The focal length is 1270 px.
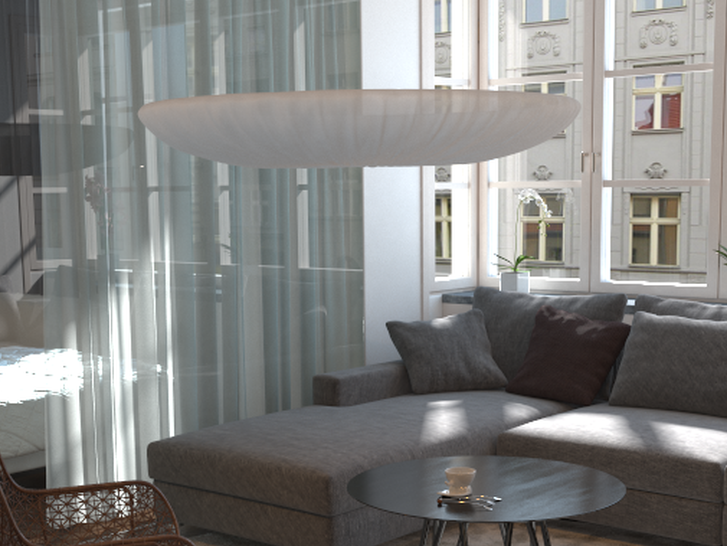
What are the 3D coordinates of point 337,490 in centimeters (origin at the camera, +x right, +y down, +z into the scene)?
(-9, 75, 434)

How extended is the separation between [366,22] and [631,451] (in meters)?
2.55

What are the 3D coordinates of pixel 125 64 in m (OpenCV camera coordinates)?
(-0.93, -0.81, 5.06)

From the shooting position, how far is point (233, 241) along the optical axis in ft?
18.1

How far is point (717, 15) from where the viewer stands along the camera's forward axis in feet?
19.6

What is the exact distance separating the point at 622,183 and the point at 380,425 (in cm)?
208

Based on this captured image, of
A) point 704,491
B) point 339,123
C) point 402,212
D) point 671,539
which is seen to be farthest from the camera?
point 402,212

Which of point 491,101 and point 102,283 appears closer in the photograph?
point 491,101

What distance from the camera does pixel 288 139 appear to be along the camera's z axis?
3.76 m

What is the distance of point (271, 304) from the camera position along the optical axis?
572cm

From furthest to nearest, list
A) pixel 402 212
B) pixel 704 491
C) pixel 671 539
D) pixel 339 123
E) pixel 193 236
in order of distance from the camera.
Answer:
pixel 402 212 > pixel 193 236 > pixel 671 539 > pixel 704 491 > pixel 339 123

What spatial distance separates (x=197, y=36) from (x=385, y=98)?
75.9 inches

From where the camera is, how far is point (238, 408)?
5.58m

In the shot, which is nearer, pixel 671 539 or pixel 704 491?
pixel 704 491

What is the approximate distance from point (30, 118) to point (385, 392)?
201cm

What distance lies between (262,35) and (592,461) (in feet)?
7.65

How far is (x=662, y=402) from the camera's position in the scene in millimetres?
5263

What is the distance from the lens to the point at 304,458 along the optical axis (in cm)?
451

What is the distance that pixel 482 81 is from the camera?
6829mm

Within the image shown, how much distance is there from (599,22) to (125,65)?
2494mm

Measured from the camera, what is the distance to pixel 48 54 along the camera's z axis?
4.78 m

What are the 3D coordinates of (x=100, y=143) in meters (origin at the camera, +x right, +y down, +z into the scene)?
(-1.02, -0.50, 4.97)

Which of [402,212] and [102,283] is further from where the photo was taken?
[402,212]
